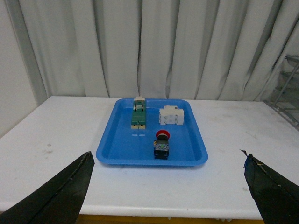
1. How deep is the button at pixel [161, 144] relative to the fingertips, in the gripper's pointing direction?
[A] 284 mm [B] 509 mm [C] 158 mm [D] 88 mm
A
